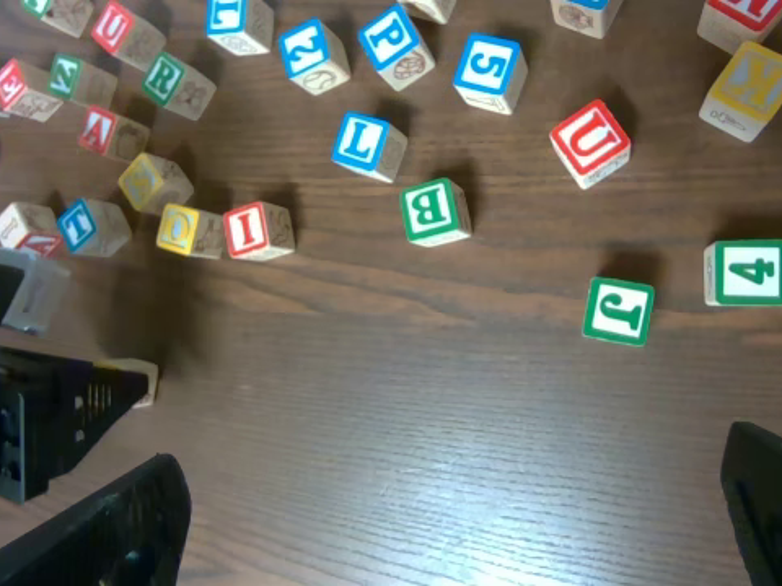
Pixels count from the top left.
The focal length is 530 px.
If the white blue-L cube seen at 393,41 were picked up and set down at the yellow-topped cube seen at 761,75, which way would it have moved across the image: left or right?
right
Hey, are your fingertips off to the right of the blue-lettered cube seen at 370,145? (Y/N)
Y
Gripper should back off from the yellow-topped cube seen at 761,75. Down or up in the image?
down
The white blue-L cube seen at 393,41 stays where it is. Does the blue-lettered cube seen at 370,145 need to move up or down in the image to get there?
up
